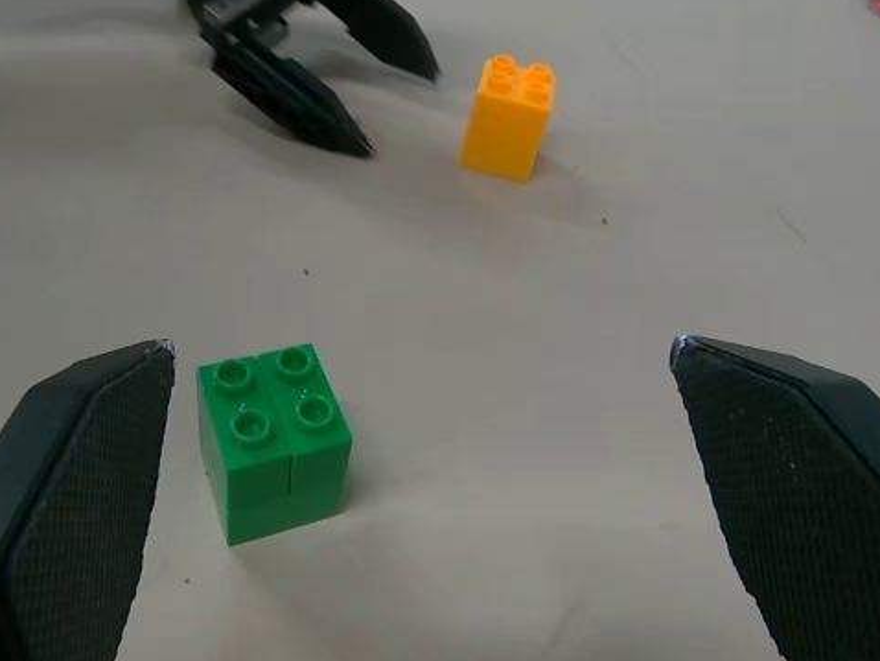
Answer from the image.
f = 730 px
If the arm adds an item to the right end of the row formed by the yellow cube @ (514,98) and the green cube @ (277,439), which one does it go next to, the yellow cube @ (514,98) or the green cube @ (277,439)? Answer: the yellow cube
Name the side of the green cube @ (277,439) where the yellow cube @ (514,98) isn't, left or right. Answer: left
If the camera were focused on the green cube @ (277,439), would switching to the yellow cube @ (514,98) mean focusing nearer? Answer: no
